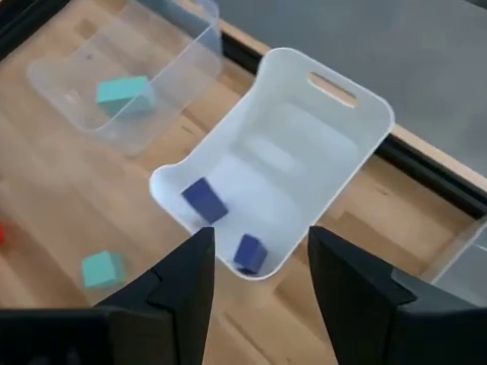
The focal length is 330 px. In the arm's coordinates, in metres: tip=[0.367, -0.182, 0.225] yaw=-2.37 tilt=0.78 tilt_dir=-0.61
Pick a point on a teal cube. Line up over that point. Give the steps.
Teal cube: at (102, 267)
Where the gripper would land: (288, 294)
Gap right in the picture ≈ -0.180 m
Gap up in the picture ≈ 0.024 m
Picture right, in the arm's axes = (cos(yaw), sin(yaw)) = (cos(-2.37), sin(-2.37)) = (-0.717, -0.697)
Picture up, in the arm's axes = (-sin(yaw), cos(yaw)) = (0.697, -0.717)
Move = gap right × picture right + gap up × picture up = -0.180 × (-0.717, -0.697) + 0.024 × (0.697, -0.717) = (0.146, 0.108) m
Goal = tip + move = (0.367, -0.182) + (0.146, 0.108) = (0.513, -0.074) m
Distance to move = √(0.146² + 0.108²) = 0.182 m
Lined up already (within 0.02 m)? 0.182 ≥ 0.02, so no
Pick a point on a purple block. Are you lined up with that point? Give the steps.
Purple block: at (200, 196)
Where the gripper would land: (288, 294)
Gap right in the picture ≈ -0.069 m
Gap up in the picture ≈ 0.075 m
Picture right, in the arm's axes = (cos(yaw), sin(yaw)) = (cos(-2.37), sin(-2.37)) = (-0.717, -0.697)
Picture up, in the arm's axes = (-sin(yaw), cos(yaw)) = (0.697, -0.717)
Move = gap right × picture right + gap up × picture up = -0.069 × (-0.717, -0.697) + 0.075 × (0.697, -0.717) = (0.102, -0.006) m
Goal = tip + move = (0.367, -0.182) + (0.102, -0.006) = (0.469, -0.188) m
Distance to move = √(0.102² + (-0.006)²) = 0.102 m
Lined up (within 0.02 m)? 0.102 ≥ 0.02, so no
